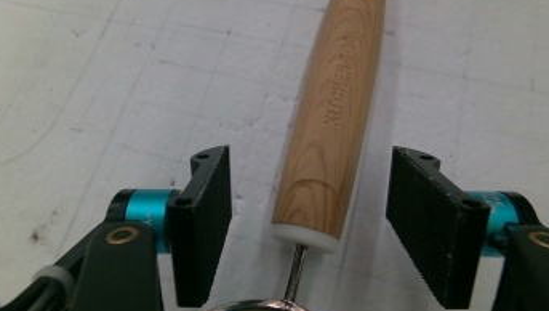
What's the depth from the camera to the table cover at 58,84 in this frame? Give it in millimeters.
145 mm
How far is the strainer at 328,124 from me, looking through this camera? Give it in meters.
0.107 m
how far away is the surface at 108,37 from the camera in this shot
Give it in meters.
0.151 m
